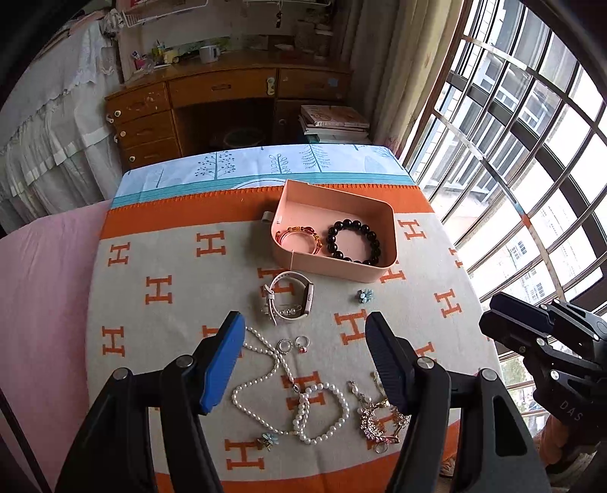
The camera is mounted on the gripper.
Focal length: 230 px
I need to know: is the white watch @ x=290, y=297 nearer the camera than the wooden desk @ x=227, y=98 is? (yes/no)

Yes.

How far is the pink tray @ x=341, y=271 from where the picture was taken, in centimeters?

31.2 centimeters.

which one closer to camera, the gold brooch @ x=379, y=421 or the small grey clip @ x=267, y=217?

The gold brooch.

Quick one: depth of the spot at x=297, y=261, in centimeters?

30.7 centimeters.

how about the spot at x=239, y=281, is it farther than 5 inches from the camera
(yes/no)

Yes.

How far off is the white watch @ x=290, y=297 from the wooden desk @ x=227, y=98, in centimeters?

98.7 centimeters.

